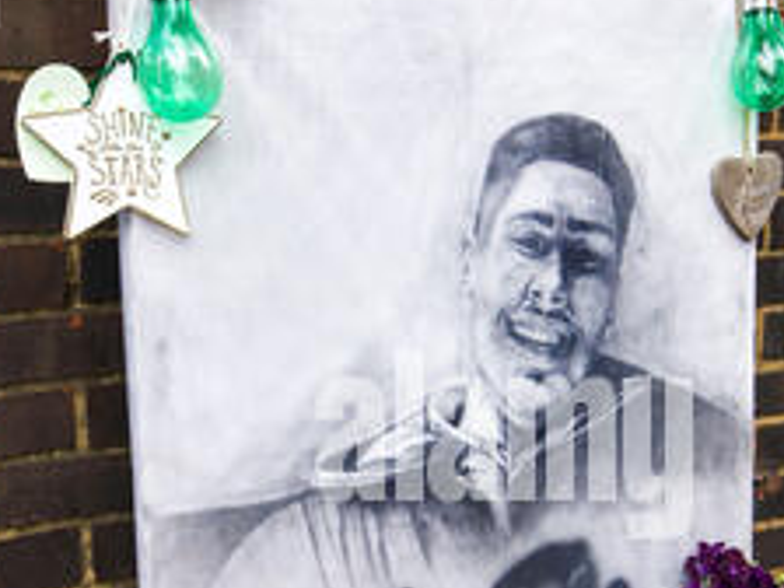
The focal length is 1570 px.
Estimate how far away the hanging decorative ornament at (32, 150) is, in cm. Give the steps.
Endpoints: (60, 63), (35, 183)
True size: about 18.4 cm
Size in pixels = sqrt((60 - 35)^2 + (183 - 63)^2) = 123 px
Distance from the camera = focal length * true size / size in pixels = 1570 * 18.4 / 123 = 234.9 cm
